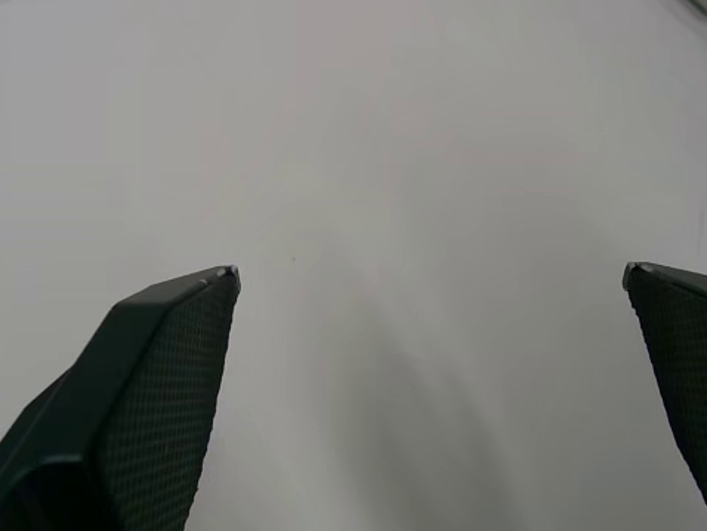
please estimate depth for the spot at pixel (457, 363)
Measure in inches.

6.3in

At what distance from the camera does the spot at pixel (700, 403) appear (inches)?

3.0in

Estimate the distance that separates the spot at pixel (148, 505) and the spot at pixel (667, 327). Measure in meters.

0.074m

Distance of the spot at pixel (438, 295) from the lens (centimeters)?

16.9cm

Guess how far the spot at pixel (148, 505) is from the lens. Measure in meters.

0.068m

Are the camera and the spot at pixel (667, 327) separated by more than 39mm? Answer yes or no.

yes

